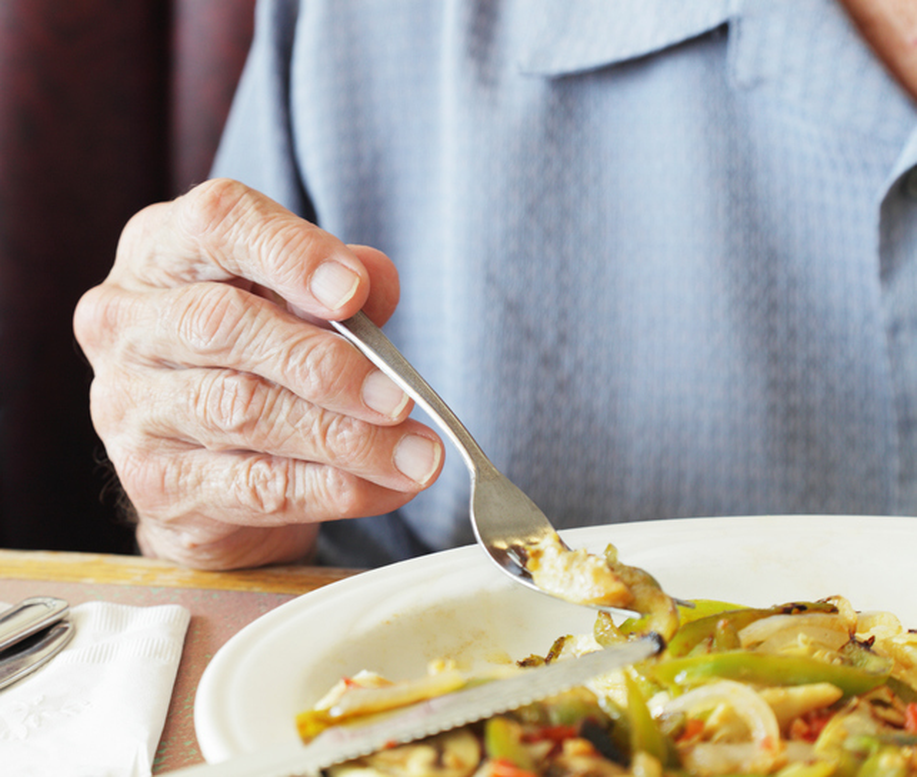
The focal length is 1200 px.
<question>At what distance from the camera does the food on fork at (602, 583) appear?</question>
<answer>approx. 328 millimeters</answer>
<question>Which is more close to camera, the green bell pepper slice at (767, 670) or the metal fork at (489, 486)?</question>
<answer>the green bell pepper slice</answer>
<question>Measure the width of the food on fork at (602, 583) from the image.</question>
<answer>approx. 17 millimeters</answer>
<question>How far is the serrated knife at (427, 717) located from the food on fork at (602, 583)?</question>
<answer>approx. 83 millimeters</answer>
